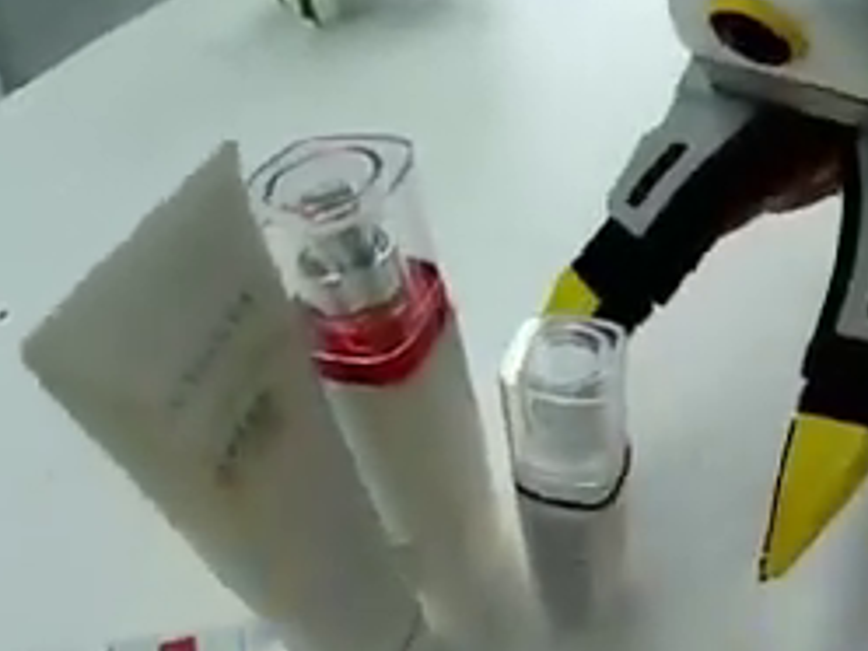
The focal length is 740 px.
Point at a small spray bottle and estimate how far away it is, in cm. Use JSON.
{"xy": [565, 362], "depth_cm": 17.6}
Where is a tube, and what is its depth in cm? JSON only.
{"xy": [169, 355], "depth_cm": 11.7}
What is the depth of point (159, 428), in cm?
11.6
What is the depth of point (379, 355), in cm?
17.5
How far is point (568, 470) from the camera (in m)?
0.183
